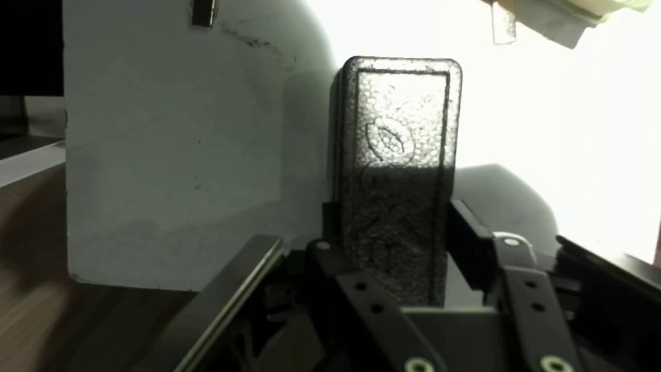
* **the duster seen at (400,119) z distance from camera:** 0.163 metres
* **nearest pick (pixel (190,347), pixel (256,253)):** pixel (190,347)
